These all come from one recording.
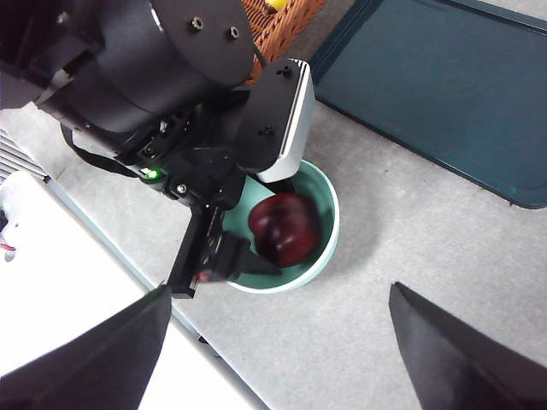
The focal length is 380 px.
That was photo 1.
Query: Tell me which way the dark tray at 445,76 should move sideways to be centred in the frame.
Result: left
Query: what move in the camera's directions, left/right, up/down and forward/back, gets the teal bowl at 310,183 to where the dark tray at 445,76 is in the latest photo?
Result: 5.1 inches right / 4.1 inches up / 1.4 inches forward
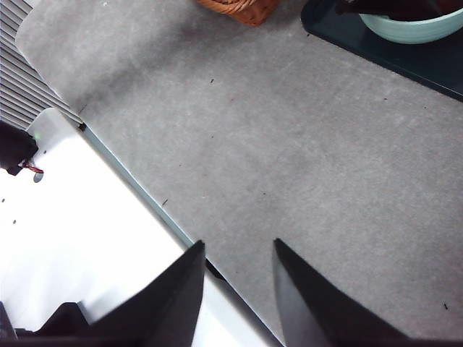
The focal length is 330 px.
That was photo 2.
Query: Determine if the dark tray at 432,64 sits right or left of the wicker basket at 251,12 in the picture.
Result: right
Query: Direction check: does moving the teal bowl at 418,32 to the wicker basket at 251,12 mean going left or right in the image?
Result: left
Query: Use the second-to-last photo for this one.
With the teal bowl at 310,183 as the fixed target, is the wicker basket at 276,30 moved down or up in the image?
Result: down
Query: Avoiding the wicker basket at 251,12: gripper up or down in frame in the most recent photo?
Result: down
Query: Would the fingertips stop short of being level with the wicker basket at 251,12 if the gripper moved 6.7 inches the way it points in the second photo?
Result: yes
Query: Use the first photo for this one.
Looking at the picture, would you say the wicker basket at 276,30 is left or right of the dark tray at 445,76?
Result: left
